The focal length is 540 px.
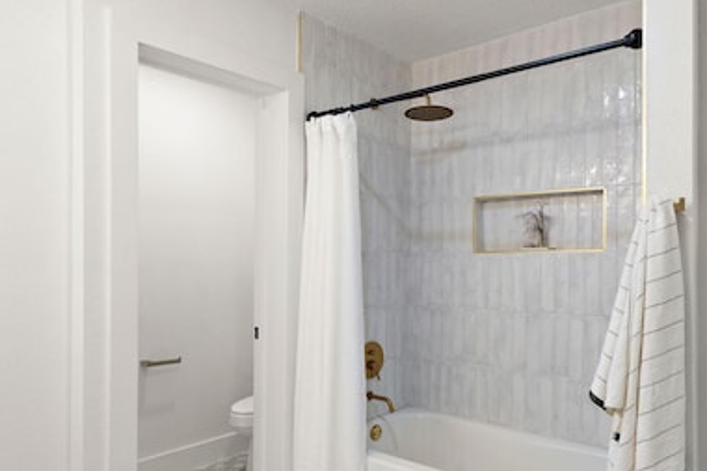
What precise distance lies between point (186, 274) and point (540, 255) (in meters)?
2.33

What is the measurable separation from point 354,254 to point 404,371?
1.09 m

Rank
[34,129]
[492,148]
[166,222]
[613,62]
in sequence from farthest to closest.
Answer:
[166,222]
[492,148]
[613,62]
[34,129]

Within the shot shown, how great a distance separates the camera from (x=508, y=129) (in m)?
2.98

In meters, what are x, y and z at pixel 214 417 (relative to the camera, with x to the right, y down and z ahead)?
(-0.92, 1.27, 3.87)

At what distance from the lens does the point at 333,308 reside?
2.56 metres

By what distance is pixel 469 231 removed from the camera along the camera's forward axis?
3132 mm

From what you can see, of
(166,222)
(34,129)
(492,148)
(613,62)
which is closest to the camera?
(34,129)

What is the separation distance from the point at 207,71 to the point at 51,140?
70 cm

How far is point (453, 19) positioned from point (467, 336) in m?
1.77

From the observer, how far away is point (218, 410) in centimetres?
390

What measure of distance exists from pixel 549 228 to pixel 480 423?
3.85ft

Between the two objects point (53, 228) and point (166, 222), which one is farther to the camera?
point (166, 222)

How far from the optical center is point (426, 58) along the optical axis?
11.3ft

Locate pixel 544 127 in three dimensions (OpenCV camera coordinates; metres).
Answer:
(1.05, -0.59, 2.82)

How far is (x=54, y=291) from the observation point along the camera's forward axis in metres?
2.12

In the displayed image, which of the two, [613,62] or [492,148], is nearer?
[613,62]

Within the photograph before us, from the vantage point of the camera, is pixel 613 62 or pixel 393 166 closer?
pixel 613 62

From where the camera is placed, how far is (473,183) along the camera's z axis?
3.12m

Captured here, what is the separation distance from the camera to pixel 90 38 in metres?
2.14

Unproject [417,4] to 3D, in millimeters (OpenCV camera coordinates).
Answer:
(341, -1156, 2725)

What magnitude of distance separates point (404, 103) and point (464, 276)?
116 cm

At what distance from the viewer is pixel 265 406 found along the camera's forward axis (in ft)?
9.20
